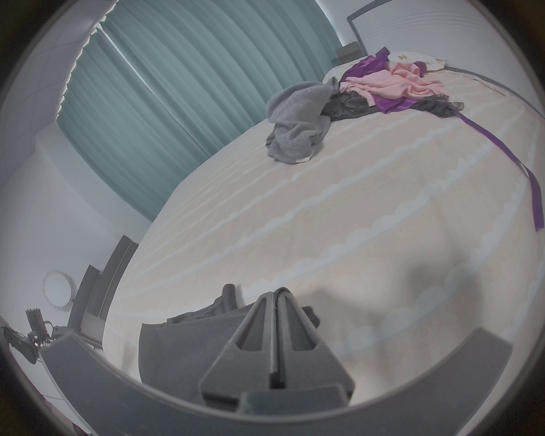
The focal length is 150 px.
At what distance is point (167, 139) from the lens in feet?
4.188

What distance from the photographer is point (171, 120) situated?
1.143m

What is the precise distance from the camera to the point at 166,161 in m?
1.457

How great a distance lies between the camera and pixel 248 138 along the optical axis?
2.435 feet

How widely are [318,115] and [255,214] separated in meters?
0.272

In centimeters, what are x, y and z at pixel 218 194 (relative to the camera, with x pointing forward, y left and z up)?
(39.1, 14.9, 6.5)

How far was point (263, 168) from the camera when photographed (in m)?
0.334

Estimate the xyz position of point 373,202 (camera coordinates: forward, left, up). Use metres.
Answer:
(0.136, -0.107, 0.017)

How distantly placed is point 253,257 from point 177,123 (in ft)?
5.604

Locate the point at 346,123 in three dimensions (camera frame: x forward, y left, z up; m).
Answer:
(0.279, -0.169, 0.216)

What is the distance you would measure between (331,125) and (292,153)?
0.164m

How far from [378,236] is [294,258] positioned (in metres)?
0.084

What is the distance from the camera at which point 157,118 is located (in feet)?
3.601

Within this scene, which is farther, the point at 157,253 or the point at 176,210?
the point at 176,210

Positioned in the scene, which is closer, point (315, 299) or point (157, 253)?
point (315, 299)

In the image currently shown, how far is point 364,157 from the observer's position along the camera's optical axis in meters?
0.182

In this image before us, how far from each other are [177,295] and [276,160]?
0.345 metres

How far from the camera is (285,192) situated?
0.229 meters

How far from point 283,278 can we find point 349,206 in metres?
0.104

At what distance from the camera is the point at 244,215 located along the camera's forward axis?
0.825 ft

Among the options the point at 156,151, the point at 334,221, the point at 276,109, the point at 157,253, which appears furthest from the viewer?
the point at 156,151

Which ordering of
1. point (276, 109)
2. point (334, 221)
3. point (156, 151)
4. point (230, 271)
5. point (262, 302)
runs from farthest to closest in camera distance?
point (156, 151) → point (276, 109) → point (230, 271) → point (334, 221) → point (262, 302)

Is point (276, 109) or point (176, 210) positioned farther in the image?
point (176, 210)
